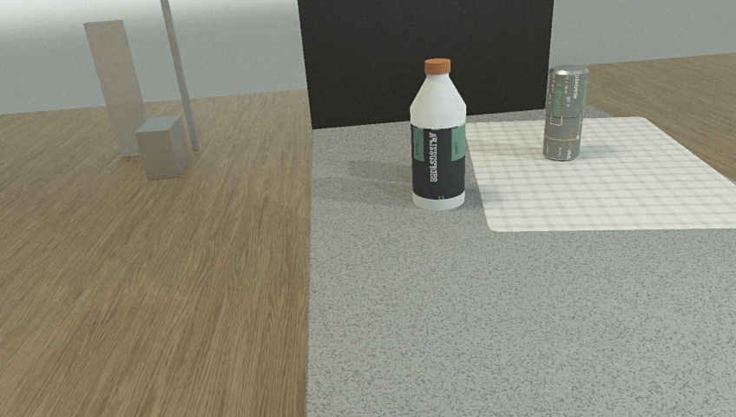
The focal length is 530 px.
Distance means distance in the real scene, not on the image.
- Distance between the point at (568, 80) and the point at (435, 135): 24.6 cm
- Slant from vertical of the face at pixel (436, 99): 31 deg
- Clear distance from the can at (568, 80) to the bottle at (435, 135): 18.0 cm
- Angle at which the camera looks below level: 26 deg
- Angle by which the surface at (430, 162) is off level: 90 deg
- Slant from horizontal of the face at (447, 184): 90 deg
